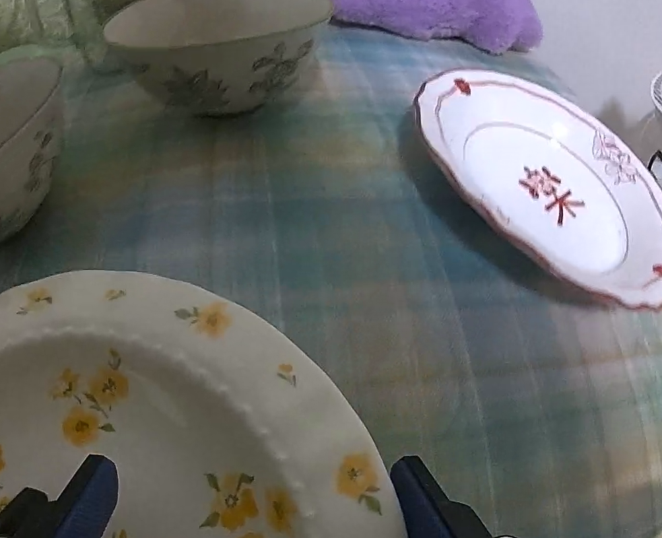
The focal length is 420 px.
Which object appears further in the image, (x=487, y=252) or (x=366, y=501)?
(x=487, y=252)

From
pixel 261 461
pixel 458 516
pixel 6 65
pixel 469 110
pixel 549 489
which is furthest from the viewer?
pixel 469 110

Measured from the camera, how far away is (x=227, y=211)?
0.190 metres

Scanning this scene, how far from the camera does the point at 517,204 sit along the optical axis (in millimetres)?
207

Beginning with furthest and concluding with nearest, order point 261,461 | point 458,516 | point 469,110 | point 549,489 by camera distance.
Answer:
point 469,110 > point 549,489 > point 261,461 > point 458,516

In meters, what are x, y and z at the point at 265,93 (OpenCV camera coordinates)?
(-0.030, -0.094, 0.204)

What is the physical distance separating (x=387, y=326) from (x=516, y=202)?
10.9cm

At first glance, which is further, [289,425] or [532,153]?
[532,153]

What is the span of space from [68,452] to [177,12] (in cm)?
25.6

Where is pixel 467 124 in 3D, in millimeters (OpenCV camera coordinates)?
(83, -88, 230)

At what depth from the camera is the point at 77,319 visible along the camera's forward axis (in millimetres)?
112

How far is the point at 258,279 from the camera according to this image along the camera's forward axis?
170 mm

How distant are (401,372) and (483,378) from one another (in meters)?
0.036

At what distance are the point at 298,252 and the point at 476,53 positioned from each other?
29.9 cm

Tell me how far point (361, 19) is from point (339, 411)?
0.343 metres

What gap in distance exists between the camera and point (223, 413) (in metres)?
0.105

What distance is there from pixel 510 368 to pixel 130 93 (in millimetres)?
286

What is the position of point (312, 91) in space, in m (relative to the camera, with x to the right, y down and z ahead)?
(-0.007, -0.118, 0.258)

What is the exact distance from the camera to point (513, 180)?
21.9cm

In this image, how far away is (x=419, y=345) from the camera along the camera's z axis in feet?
0.524

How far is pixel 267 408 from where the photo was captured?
103 millimetres

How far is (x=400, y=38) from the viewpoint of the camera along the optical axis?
0.332 meters
